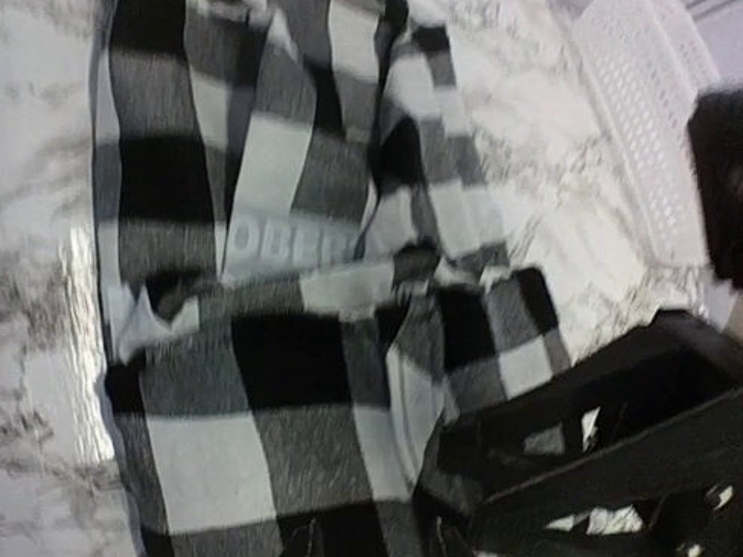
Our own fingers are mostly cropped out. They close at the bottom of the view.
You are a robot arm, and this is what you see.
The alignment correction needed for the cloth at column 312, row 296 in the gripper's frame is 2.4 centimetres to the left and 0.1 centimetres up.
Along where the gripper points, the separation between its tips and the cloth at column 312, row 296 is 11.3 centimetres.
